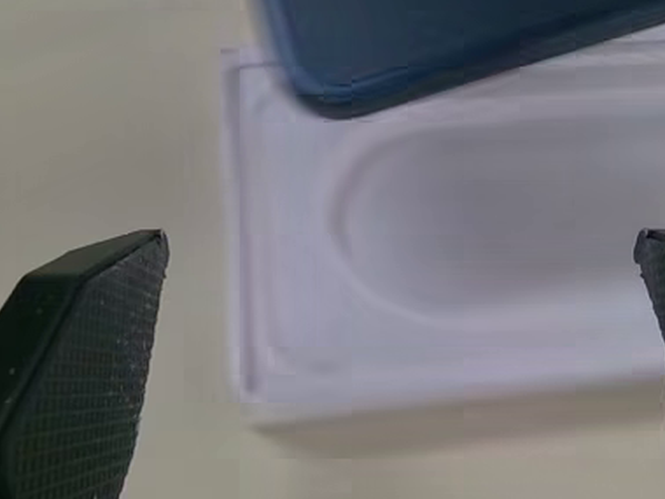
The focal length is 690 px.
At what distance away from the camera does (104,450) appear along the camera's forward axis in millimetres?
77

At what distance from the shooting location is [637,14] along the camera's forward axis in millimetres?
116

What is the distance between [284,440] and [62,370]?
0.100 meters

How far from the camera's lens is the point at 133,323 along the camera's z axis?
8.9 cm

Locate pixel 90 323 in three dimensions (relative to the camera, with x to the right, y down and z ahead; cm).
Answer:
(-2.6, 0.8, 7.4)

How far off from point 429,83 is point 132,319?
66mm

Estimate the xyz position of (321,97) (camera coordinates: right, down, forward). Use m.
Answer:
(-0.002, -0.027, 0.120)

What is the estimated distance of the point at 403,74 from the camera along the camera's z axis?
11.9cm

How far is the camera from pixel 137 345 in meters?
0.089

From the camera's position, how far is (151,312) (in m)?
0.096

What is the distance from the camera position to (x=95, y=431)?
75mm

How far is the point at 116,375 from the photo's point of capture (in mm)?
81

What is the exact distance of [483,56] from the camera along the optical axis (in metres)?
0.119

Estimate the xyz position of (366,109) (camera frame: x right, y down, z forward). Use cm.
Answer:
(0.6, -2.5, 12.2)
